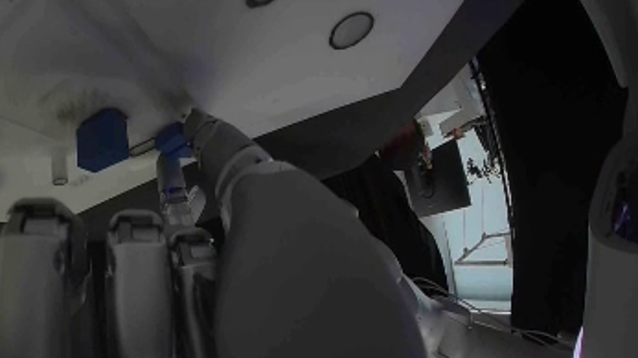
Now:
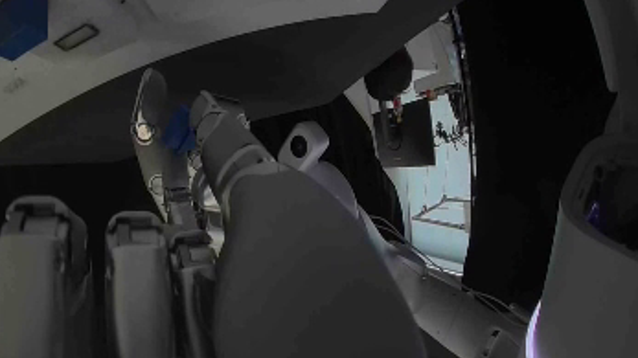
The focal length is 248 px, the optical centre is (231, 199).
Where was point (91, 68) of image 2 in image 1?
[150, 166]
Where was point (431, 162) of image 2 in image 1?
[466, 202]
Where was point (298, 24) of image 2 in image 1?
[331, 112]
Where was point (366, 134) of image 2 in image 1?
[399, 188]
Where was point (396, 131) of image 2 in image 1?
[427, 178]
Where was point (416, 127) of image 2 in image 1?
[447, 170]
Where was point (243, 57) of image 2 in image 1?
[282, 144]
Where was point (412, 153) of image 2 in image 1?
[446, 196]
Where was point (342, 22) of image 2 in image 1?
[370, 102]
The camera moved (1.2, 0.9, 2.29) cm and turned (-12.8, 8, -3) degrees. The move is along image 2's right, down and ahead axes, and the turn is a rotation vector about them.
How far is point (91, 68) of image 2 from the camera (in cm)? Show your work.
Same point in image 1: (150, 166)
Lens distortion: too large to triangulate
Depth ≈ 15.8 cm
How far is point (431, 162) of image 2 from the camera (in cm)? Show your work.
Same point in image 1: (466, 202)
Lens distortion: too large to triangulate
Depth ≈ 122.3 cm
